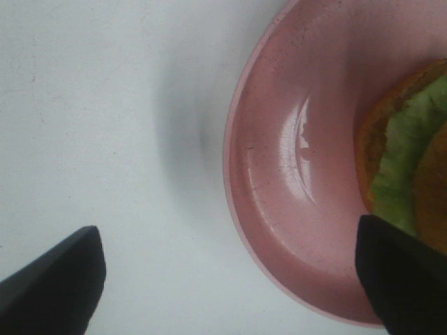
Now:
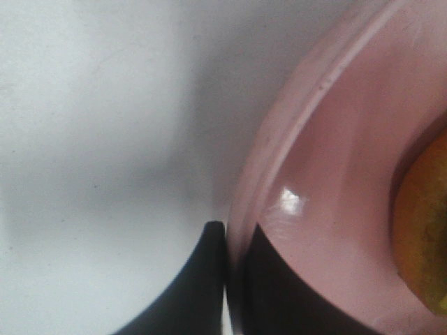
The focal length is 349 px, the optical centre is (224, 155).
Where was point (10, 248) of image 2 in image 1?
[64, 201]
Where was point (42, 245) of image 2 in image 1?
[83, 199]
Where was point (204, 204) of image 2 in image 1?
[183, 167]
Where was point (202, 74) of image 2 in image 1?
[163, 78]
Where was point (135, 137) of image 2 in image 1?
[128, 123]
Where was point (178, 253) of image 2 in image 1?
[171, 205]
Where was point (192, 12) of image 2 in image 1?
[149, 42]
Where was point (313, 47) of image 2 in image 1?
[234, 50]
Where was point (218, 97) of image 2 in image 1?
[177, 92]
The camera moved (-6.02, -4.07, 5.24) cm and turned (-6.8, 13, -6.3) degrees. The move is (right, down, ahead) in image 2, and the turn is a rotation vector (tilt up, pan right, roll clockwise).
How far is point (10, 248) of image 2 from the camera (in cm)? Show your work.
Match in image 1: (64, 201)
Lens distortion: small
Without the rotation = (64, 201) rotated by (6.8, -13, 6.3) degrees = (-46, 138)
Disparity in y = 138 − 248 = -110 px
Pixels from centre = 138 − 155 = -17 px
Depth = (focal length × move down − pixels from centre × move ahead) ÷ disparity = (349 × (-4.07) − (-17) × 5.24) ÷ (-110) = (-1420.43 − (-89.08)) ÷ (-110) = -1331.35 ÷ (-110) = 12.1 cm
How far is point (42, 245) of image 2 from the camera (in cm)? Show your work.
Match in image 1: (83, 199)
Lens distortion: small
Without the rotation = (83, 199) rotated by (6.8, -13, 6.3) degrees = (-21, 138)
Disparity in y = 138 − 245 = -107 px
Pixels from centre = 138 − 155 = -17 px
Depth = (focal length × move down − pixels from centre × move ahead) ÷ disparity = (349 × (-4.07) − (-17) × 5.24) ÷ (-107) = (-1420.43 − (-89.08)) ÷ (-107) = -1331.35 ÷ (-107) = 12.4 cm
